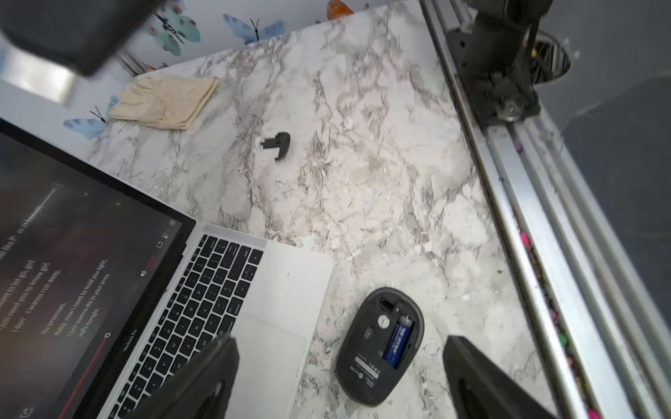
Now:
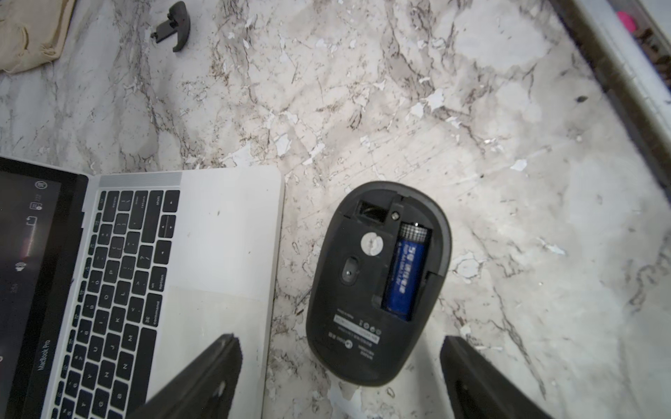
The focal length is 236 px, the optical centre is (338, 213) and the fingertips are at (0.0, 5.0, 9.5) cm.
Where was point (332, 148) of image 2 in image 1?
[365, 255]
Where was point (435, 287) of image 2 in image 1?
[412, 354]
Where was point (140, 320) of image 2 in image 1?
[215, 331]
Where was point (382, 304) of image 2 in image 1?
[382, 357]
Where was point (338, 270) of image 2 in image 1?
[362, 331]
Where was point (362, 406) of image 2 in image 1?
out of view
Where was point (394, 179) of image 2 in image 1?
[398, 285]
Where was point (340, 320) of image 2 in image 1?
[358, 360]
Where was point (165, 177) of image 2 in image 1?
[254, 240]
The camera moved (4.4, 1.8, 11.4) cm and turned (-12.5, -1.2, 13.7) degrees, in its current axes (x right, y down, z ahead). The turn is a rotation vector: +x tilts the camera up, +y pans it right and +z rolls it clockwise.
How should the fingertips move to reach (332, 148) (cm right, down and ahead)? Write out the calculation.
Same point in image 1: (365, 255)
Lens distortion: small, but non-square pixels can throw off triangulation
Depth by eye ≈ 16.1 cm
Right of the camera ≈ -0.4 cm
Down from the camera ≈ -4.1 cm
From the fingertips = (right, down, depth) − fingertips = (-0.4, -4.1, 16.1) − (0.0, 5.0, 9.5) = (-0.4, -9.1, 6.6) cm
Would the fingertips close on that exact spot? no
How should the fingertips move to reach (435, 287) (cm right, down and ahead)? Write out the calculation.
Same point in image 1: (412, 354)
Lens distortion: small, but non-square pixels can throw off triangulation
Depth by eye ≈ 10.4 cm
Right of the camera ≈ 4.3 cm
Down from the camera ≈ 3.1 cm
From the fingertips = (right, down, depth) − fingertips = (4.3, 3.1, 10.4) − (0.0, 5.0, 9.5) = (4.3, -1.9, 0.9) cm
Would the fingertips close on that exact spot? no
